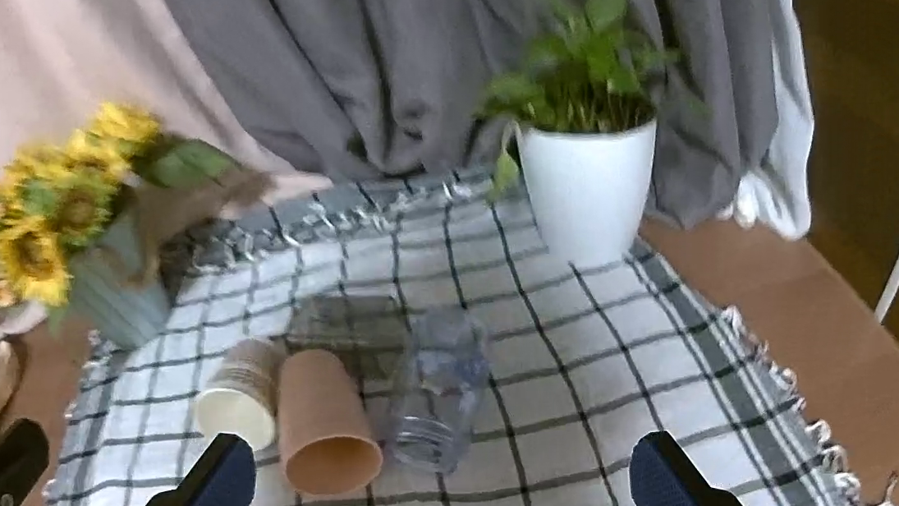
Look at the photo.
- Would cropping away the right half of the photo leave the white paper cup at (240, 399) in it?
= yes
- In a per-half count of items, which half's total, right or left, does the white paper cup at (240, 399) add to?
= left
